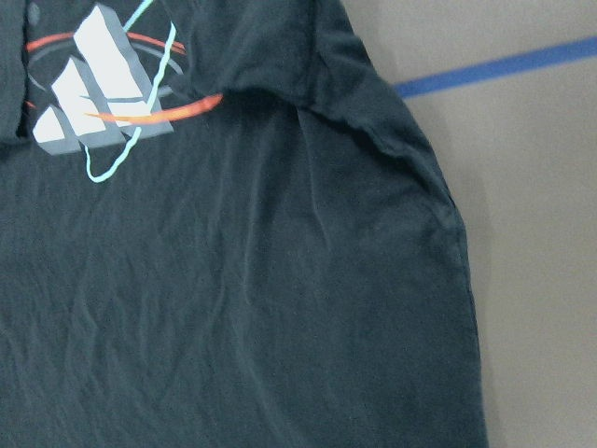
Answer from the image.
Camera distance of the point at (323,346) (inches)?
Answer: about 11.7 in
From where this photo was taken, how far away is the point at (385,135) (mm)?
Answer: about 252 mm
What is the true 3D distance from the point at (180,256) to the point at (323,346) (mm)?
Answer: about 131 mm
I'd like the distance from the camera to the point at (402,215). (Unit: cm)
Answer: about 26.0 cm
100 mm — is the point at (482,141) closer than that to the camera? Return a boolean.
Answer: false
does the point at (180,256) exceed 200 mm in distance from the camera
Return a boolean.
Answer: true
